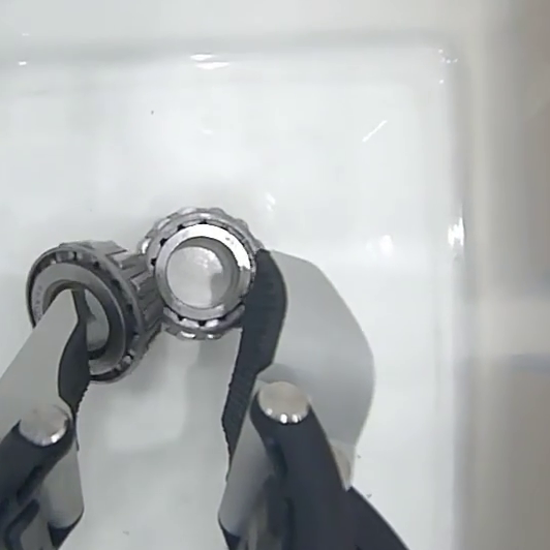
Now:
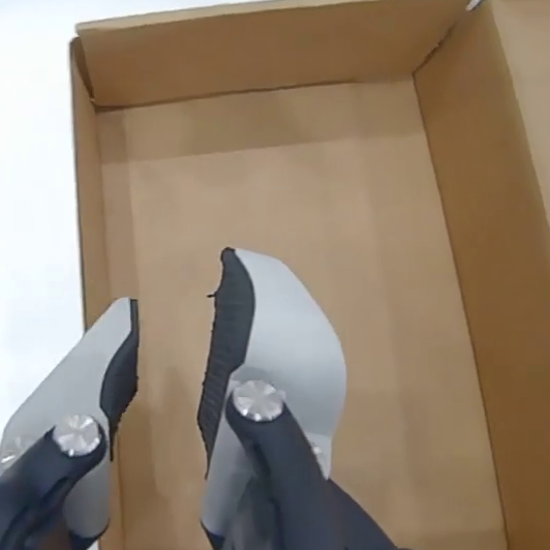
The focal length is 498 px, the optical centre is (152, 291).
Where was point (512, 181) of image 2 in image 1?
out of view
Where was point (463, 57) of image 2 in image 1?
out of view
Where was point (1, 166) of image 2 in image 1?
out of view
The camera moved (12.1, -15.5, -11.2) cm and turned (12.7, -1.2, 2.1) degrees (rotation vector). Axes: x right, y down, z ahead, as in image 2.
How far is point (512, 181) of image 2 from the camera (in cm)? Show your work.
In image 1: out of view, so can't triangulate
Estimated depth: about 22.8 cm
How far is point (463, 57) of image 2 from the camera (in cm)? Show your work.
In image 1: out of view, so can't triangulate
Estimated depth: about 25.1 cm
